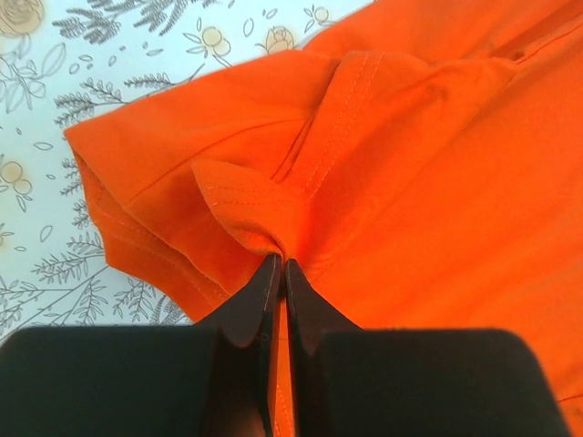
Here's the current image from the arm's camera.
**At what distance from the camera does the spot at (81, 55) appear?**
19.6 centimeters.

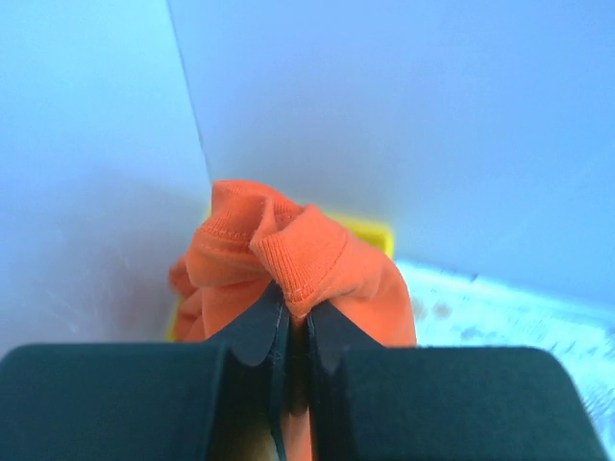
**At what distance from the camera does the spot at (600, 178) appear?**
33.6 centimeters.

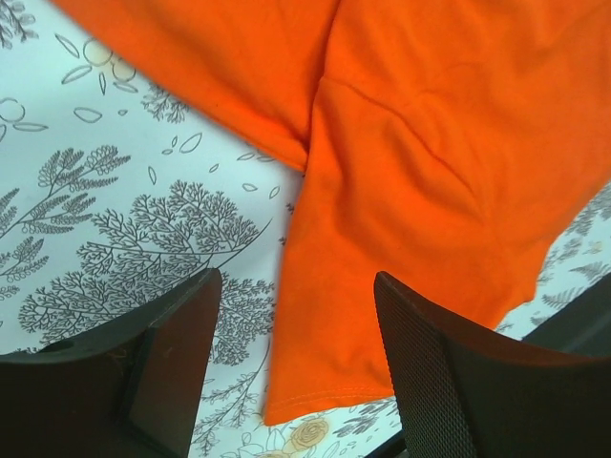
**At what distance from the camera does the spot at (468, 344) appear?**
7.5 centimeters.

